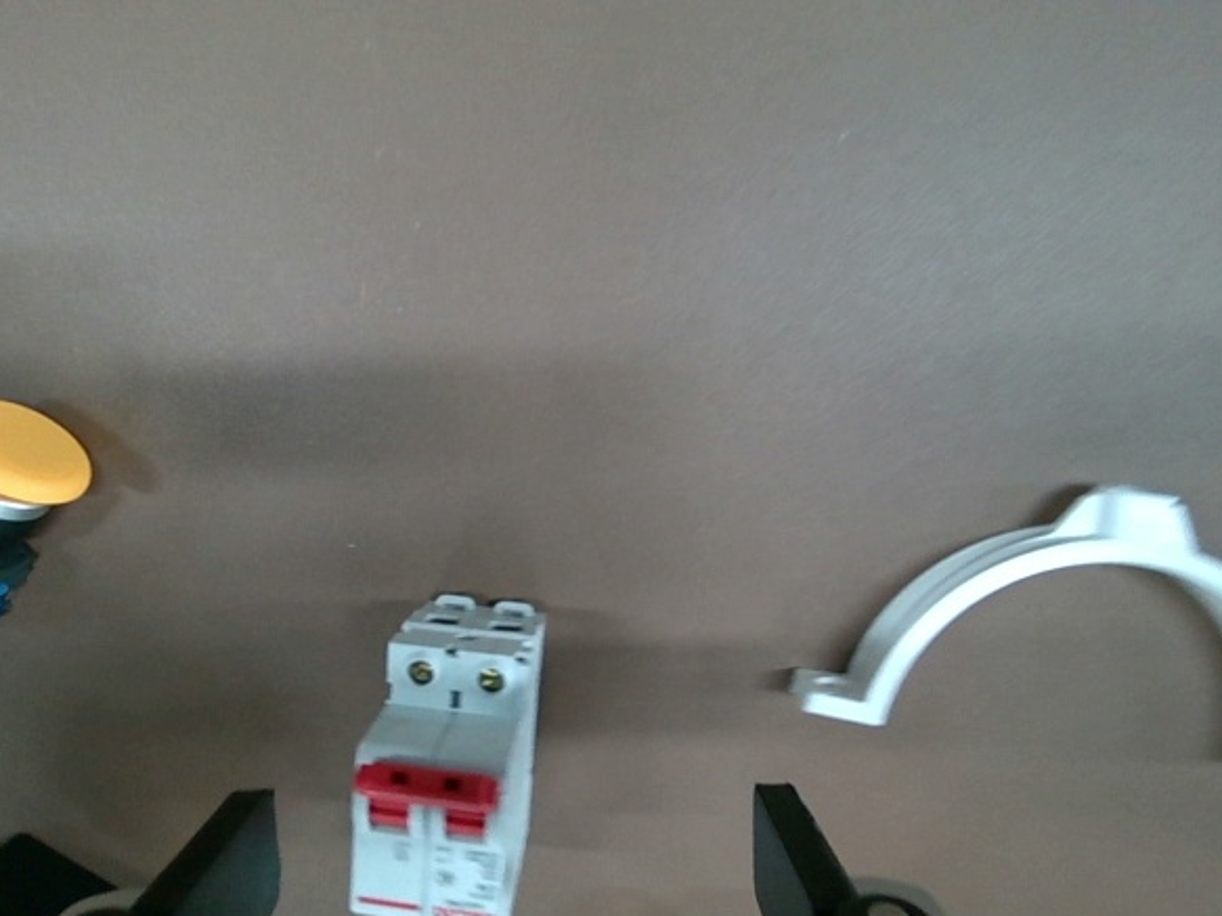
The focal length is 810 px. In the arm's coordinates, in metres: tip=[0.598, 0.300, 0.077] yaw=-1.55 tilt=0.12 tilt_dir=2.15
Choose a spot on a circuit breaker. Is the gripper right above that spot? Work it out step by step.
Circuit breaker: at (445, 755)
Going straight down, the gripper lands at: (556, 659)
Error right in the image: about -0.020 m
Error up in the image: about -0.002 m
Image right, in the arm's axes = (cos(yaw), sin(yaw)) = (cos(-1.55), sin(-1.55)) = (0.021, -1.000)
Image up, in the arm's axes = (-sin(yaw), cos(yaw)) = (1.000, 0.021)
Move = error right * image right + error up * image up = -0.020 * (0.021, -1.000) + (-0.002) * (1.000, 0.021) = (-0.002, 0.020) m
New position = tip + move = (0.598, 0.300) + (-0.002, 0.020) = (0.596, 0.320) m
Distance to move = sqrt((-0.002)^2 + 0.020^2) = 0.02010 m
Lined up (within 0.02 m)? 0.02010 >= 0.02, so no
